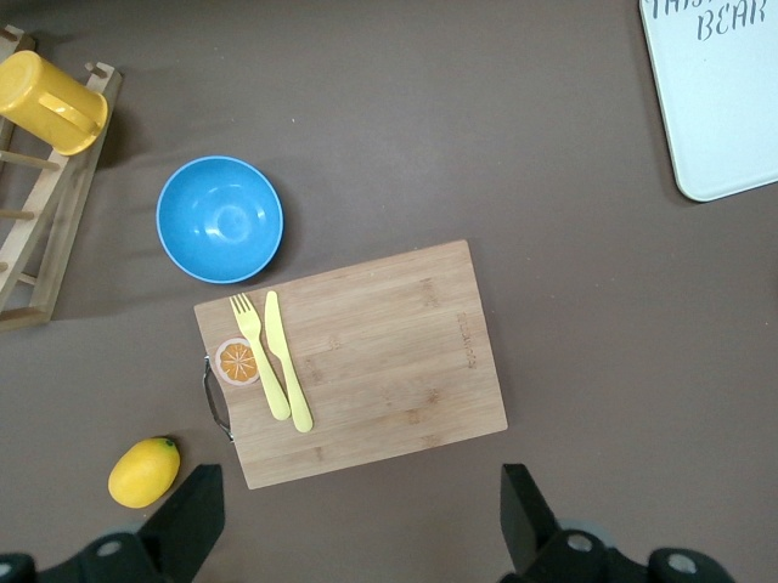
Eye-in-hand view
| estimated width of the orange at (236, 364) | 4.6cm |
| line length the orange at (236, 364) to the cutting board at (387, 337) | 18.0cm |
